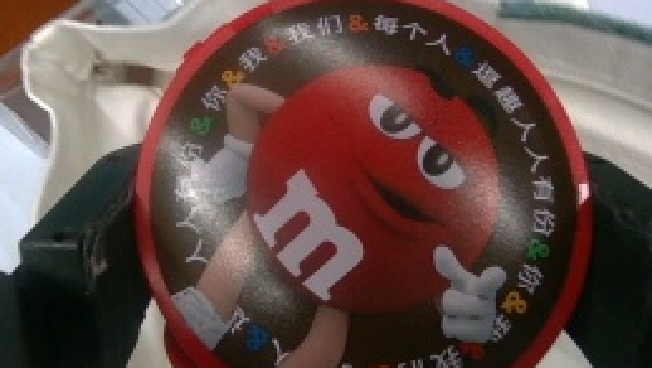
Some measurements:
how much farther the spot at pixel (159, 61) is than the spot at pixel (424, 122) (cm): 10.1
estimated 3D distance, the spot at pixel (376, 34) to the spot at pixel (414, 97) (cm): 1.1
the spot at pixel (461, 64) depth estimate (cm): 8.2
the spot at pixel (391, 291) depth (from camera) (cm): 7.9
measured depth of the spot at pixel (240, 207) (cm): 7.9
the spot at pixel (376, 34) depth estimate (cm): 8.2
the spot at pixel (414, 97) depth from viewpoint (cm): 8.2
